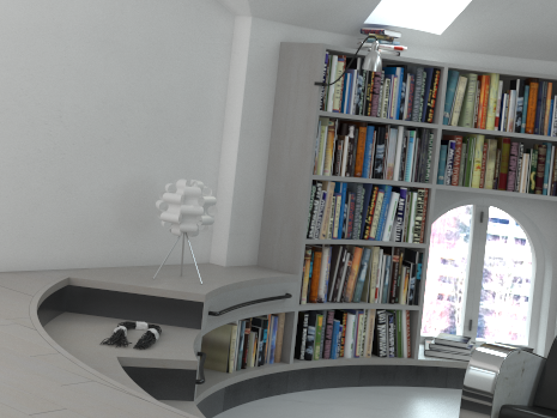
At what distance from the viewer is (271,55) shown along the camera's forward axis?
6.34 metres

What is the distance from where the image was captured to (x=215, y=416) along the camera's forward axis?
224 inches

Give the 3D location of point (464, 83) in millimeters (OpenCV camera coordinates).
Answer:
(1188, -803, 6736)

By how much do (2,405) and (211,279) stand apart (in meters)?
2.71

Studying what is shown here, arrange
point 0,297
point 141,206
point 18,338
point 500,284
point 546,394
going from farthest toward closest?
point 500,284
point 141,206
point 546,394
point 0,297
point 18,338

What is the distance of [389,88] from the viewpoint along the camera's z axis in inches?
259

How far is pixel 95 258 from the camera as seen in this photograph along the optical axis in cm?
571

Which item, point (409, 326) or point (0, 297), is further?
point (409, 326)

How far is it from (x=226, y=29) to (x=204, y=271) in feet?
4.67

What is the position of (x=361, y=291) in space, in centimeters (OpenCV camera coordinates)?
(51, 51, 665)

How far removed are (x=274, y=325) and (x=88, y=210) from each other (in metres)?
1.34

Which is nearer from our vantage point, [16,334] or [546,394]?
[16,334]

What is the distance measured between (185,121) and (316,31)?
1.11 metres

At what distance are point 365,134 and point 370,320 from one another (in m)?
1.16

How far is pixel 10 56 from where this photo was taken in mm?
5133

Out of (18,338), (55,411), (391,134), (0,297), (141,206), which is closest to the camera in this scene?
(55,411)

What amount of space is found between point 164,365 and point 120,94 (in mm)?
1720

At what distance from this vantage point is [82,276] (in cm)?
541

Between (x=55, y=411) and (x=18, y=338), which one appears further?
(x=18, y=338)

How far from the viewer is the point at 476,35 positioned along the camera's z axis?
6873 mm

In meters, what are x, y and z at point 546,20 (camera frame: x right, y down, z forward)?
(1.72, -1.20, 6.70)

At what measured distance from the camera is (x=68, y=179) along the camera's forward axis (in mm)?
5505

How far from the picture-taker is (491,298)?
2446 centimetres
